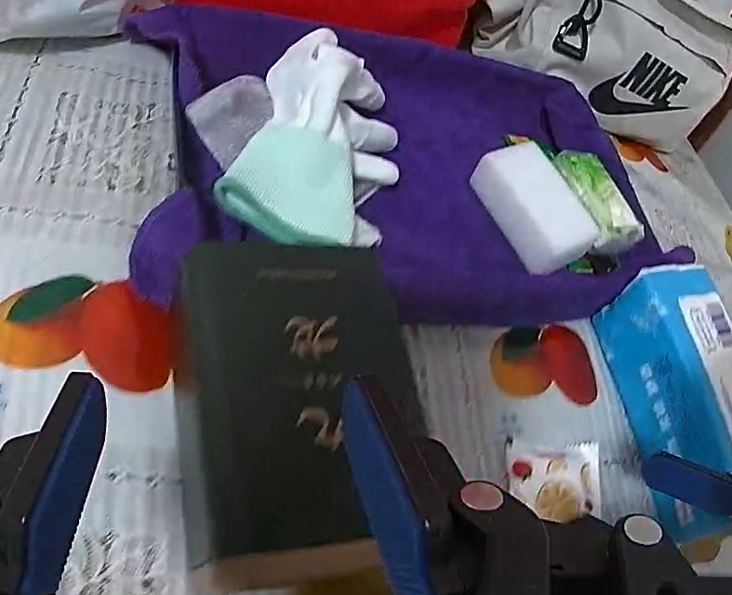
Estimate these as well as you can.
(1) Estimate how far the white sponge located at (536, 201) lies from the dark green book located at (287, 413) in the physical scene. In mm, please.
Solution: ~228 mm.
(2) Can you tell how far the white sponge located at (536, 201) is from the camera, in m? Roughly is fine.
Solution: ~0.34 m.
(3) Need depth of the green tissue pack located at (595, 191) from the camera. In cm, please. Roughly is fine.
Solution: ~38 cm.
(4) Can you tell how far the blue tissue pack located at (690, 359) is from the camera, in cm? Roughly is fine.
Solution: ~29 cm.
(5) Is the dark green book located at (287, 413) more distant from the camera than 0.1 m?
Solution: Yes.
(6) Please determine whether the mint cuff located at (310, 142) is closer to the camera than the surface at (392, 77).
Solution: Yes.
